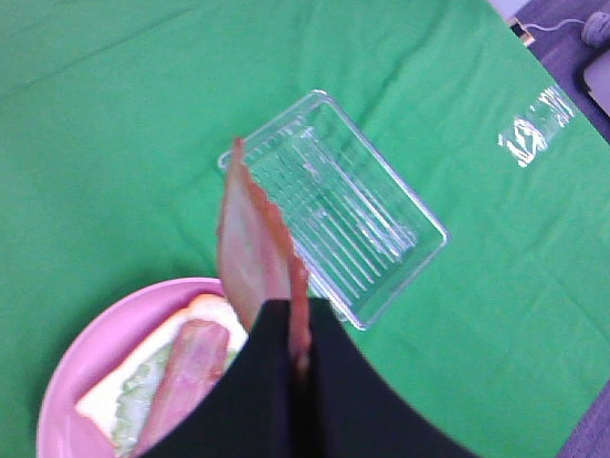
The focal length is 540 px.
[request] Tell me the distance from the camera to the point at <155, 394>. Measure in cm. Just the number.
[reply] 40.9
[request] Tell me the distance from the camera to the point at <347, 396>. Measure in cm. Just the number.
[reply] 8.1
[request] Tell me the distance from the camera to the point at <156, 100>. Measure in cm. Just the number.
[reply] 50.9
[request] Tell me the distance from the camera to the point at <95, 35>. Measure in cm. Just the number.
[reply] 50.6
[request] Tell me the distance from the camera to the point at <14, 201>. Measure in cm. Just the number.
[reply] 44.1
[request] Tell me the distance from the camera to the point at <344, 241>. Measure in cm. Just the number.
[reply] 53.3
